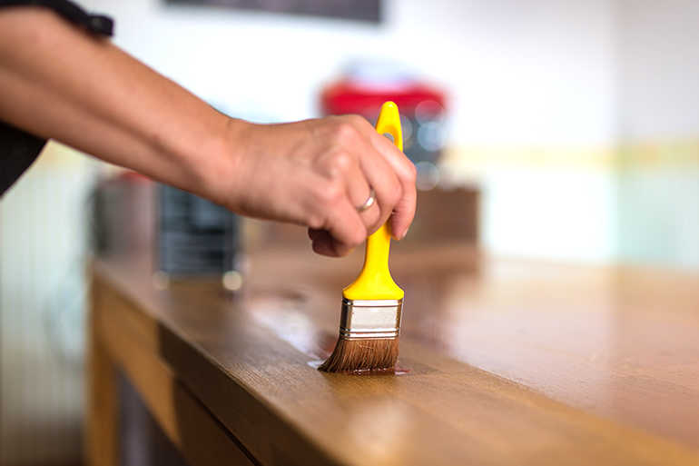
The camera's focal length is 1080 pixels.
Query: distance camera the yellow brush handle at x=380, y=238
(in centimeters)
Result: 83.8
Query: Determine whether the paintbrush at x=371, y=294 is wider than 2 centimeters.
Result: Yes
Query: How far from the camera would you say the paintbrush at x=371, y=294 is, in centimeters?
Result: 81.6
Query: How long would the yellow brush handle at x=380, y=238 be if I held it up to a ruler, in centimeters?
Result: 15.0
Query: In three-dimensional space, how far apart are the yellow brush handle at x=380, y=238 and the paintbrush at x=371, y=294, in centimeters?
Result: 4.8
